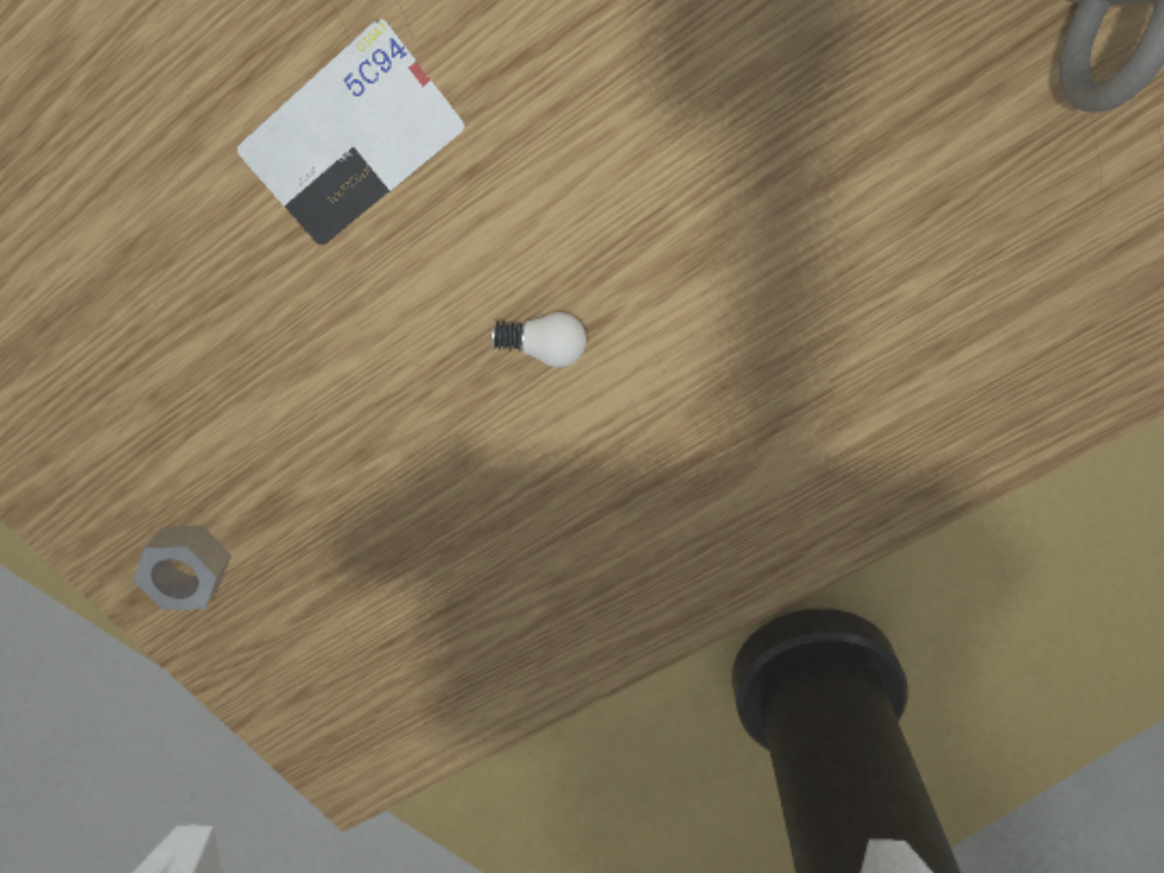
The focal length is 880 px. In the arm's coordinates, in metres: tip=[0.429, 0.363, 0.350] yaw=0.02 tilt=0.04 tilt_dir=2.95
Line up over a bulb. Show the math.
Bulb: at (544, 339)
Where the gripper would land: (581, 259)
Error right in the picture: about -0.015 m
Error up in the picture: about -0.031 m
Picture right, in the arm's axes = (cos(yaw), sin(yaw)) = (cos(0.02), sin(0.02)) = (1.000, 0.020)
Picture up, in the arm's axes = (-sin(yaw), cos(yaw)) = (-0.020, 1.000)
Move = error right * picture right + error up * picture up = -0.015 * (1.000, 0.020) + (-0.031) * (-0.020, 1.000) = (-0.014, -0.031) m
Target = tip + move = (0.429, 0.363) + (-0.014, -0.031) = (0.415, 0.332) m
Length of the move = sqrt((-0.014)^2 + (-0.031)^2) = 0.034 m
Already lined up (within 0.02 m)? 0.034 >= 0.02, so no
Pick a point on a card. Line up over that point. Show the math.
Card: at (351, 133)
Where the gripper would land: (581, 259)
Error right in the picture: about -0.099 m
Error up in the picture: about 0.051 m
Picture right, in the arm's axes = (cos(yaw), sin(yaw)) = (cos(0.02), sin(0.02)) = (1.000, 0.020)
Picture up, in the arm's axes = (-sin(yaw), cos(yaw)) = (-0.020, 1.000)
Move = error right * picture right + error up * picture up = -0.099 * (1.000, 0.020) + 0.051 * (-0.020, 1.000) = (-0.100, 0.049) m
Target = tip + move = (0.429, 0.363) + (-0.100, 0.049) = (0.329, 0.412) m
Length of the move = sqrt((-0.100)^2 + 0.049^2) = 0.111 m
Already lined up (within 0.02 m)? 0.111 >= 0.02, so no
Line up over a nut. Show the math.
Nut: at (172, 578)
Where the gripper would land: (581, 259)
Error right in the picture: about -0.212 m
Error up in the picture: about -0.177 m
Picture right, in the arm's axes = (cos(yaw), sin(yaw)) = (cos(0.02), sin(0.02)) = (1.000, 0.020)
Picture up, in the arm's axes = (-sin(yaw), cos(yaw)) = (-0.020, 1.000)
Move = error right * picture right + error up * picture up = -0.212 * (1.000, 0.020) + (-0.177) * (-0.020, 1.000) = (-0.208, -0.181) m
Target = tip + move = (0.429, 0.363) + (-0.208, -0.181) = (0.221, 0.182) m
Length of the move = sqrt((-0.208)^2 + (-0.181)^2) = 0.276 m
Already lined up (within 0.02 m)? 0.276 >= 0.02, so no
